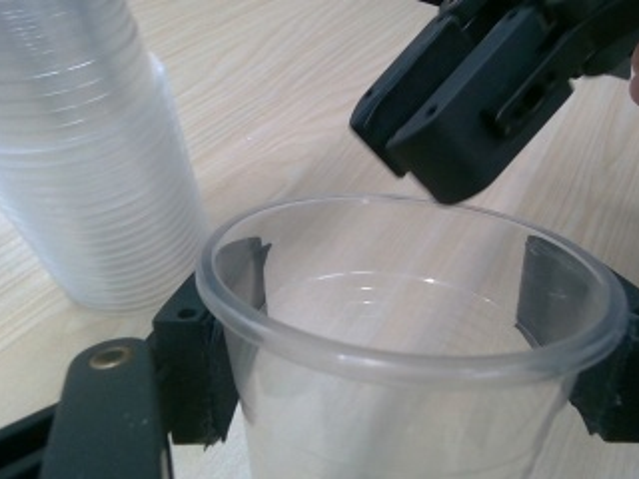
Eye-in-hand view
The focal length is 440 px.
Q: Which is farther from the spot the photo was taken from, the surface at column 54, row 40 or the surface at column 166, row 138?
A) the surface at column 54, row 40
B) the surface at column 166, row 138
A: B
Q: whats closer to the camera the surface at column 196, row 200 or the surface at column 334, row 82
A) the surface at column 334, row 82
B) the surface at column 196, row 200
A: B
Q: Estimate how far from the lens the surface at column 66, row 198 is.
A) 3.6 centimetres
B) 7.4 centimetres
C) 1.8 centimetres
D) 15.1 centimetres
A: D
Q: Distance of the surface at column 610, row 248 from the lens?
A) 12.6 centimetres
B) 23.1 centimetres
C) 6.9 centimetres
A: B
